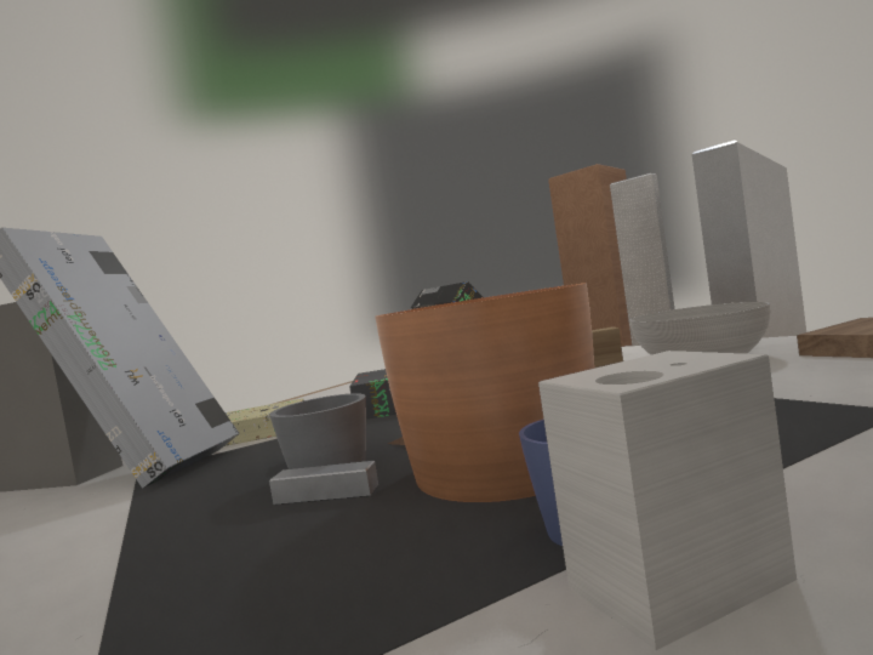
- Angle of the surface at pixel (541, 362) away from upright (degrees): 4
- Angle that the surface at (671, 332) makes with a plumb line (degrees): 10
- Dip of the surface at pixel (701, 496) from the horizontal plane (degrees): 90
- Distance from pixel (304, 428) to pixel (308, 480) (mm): 37
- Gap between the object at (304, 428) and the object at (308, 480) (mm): 10
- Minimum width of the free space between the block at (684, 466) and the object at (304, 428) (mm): 194
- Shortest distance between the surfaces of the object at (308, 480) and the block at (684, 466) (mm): 154
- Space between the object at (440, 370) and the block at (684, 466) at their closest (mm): 72
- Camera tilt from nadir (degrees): 87
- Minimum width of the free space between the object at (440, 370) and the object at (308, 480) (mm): 22
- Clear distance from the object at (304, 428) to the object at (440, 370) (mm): 34
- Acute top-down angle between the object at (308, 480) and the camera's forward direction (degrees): 79
